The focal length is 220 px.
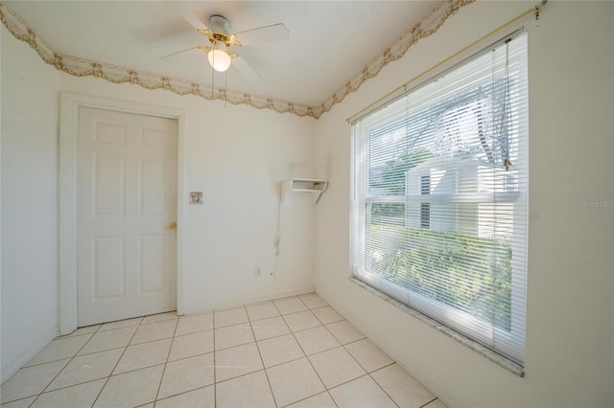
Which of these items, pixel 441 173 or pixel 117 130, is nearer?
pixel 441 173

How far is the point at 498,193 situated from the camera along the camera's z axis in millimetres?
1100

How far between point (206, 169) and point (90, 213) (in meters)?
1.10

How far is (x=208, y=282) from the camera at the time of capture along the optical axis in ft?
7.71

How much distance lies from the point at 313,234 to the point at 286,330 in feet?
3.88

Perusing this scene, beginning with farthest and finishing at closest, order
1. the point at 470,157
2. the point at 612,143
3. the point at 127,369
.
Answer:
the point at 127,369
the point at 470,157
the point at 612,143

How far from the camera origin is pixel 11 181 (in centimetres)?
144

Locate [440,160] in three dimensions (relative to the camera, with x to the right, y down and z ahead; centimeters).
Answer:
(85, -28, 137)

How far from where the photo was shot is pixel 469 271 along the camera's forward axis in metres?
1.22

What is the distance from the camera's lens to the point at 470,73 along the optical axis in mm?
1232

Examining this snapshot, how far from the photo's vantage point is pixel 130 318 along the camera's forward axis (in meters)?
2.15

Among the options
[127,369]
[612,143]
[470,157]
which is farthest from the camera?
[127,369]

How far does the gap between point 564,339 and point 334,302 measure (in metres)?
1.81

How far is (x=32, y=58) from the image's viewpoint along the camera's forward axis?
1610 mm

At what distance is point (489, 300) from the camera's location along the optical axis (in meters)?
1.14

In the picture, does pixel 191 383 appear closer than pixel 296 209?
Yes

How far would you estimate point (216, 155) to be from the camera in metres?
2.37

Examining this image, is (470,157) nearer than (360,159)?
Yes

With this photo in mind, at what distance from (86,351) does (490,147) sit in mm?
3104

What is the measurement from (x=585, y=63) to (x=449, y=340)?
1443 millimetres

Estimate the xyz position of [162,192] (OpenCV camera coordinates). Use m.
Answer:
(-1.51, -0.12, 2.26)

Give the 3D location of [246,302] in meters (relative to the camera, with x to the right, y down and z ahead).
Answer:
(-0.71, 1.14, 2.50)

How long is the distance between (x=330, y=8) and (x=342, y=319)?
8.54ft
